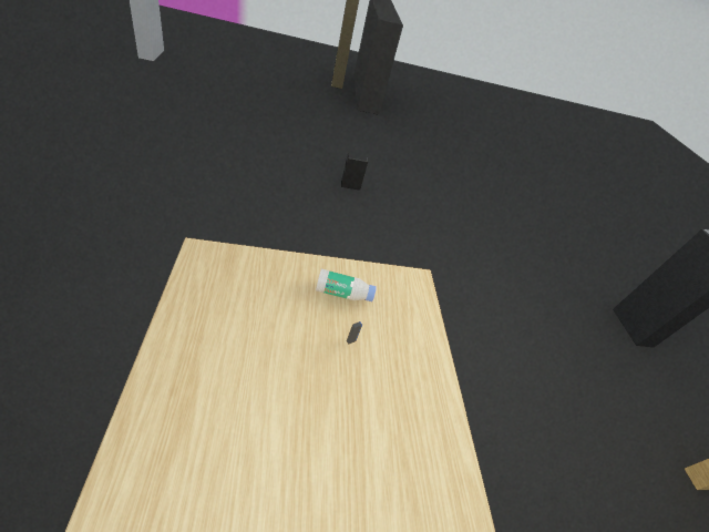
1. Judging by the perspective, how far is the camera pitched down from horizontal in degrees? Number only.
43
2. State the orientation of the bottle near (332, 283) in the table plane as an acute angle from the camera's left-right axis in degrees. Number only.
8
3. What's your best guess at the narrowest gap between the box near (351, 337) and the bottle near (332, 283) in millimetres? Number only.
72
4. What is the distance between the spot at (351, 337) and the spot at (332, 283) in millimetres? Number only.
108
